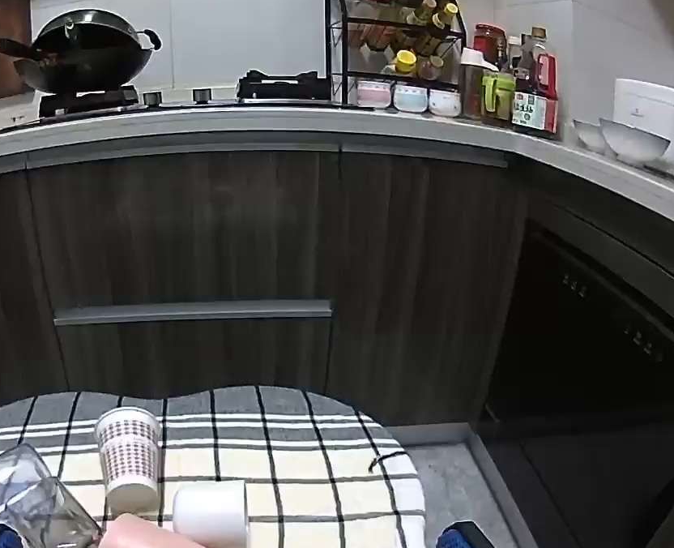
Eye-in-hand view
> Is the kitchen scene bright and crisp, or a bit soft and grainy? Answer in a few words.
A bit soft and grainy
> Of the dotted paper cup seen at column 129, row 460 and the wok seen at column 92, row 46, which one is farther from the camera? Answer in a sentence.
Of the wok seen at column 92, row 46 and the dotted paper cup seen at column 129, row 460, the camera is farther from the wok.
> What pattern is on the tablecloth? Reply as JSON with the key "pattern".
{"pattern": "checked"}
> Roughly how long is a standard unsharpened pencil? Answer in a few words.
About 19 centimetres
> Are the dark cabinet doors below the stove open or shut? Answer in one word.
Shut
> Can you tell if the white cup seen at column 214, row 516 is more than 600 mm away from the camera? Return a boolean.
false
